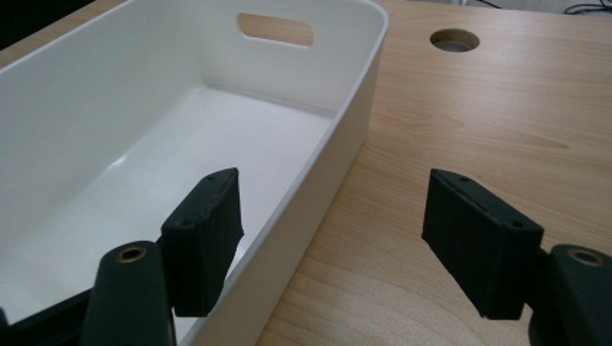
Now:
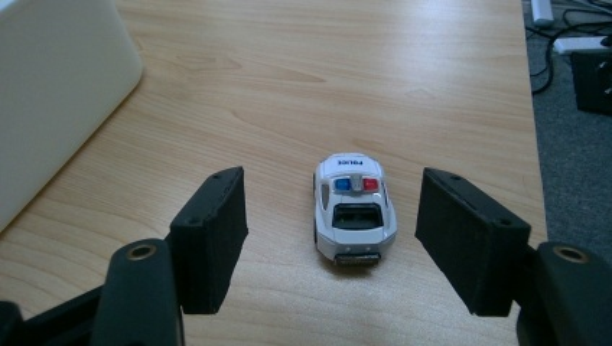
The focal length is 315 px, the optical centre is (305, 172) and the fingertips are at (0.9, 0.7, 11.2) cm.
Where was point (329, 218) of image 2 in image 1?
out of view
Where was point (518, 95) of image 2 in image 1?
out of view
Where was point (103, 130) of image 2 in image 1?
[344, 186]
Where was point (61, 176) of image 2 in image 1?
[320, 235]
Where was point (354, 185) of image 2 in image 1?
out of view
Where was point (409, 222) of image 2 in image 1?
out of view
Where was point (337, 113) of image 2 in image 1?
[602, 186]
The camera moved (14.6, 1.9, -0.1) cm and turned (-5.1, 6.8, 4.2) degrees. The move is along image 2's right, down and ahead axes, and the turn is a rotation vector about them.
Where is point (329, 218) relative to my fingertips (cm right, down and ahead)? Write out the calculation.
Same point in image 1: out of view, so can't triangulate
Estimated depth ≈ 14.9 cm
Right of the camera = (x - centre x) · depth / focal length = (329 - 305) · 14.9 / 315 = 1.1 cm
Down from the camera = (y - centre y) · depth / focal length = (218 - 172) · 14.9 / 315 = 2.2 cm
Offset = (right, down, depth) - fingertips = (1.1, 2.2, 14.9) - (0.9, 0.7, 11.2) = (0.2, 1.5, 3.7) cm
Is that point where the fingertips would close? no
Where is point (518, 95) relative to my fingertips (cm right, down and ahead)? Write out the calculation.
Same point in image 1: out of view, so can't triangulate
Estimated depth ≈ 22.9 cm
Right of the camera ≈ 15.7 cm
Down from the camera ≈ -5.7 cm
Offset = (right, down, depth) - fingertips = (15.7, -5.7, 22.9) - (0.9, 0.7, 11.2) = (14.8, -6.4, 11.7) cm
Is that point where the fingertips would close? no
